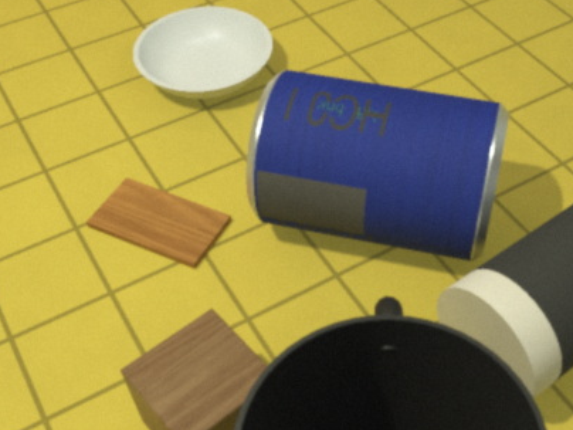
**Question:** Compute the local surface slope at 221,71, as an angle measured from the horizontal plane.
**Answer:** 0°.

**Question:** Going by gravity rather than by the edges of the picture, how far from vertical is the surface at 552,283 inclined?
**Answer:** 78°.

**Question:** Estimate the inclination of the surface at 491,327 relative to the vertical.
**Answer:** 0°.

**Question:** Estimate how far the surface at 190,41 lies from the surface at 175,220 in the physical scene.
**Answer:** 6 inches.

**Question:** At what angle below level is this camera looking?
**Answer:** 48°.

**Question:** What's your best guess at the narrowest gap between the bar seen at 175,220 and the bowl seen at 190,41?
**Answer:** 2 inches.

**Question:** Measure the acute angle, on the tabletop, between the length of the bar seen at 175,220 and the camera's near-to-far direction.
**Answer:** 58°.

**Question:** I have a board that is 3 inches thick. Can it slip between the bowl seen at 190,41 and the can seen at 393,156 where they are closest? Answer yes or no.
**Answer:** No.

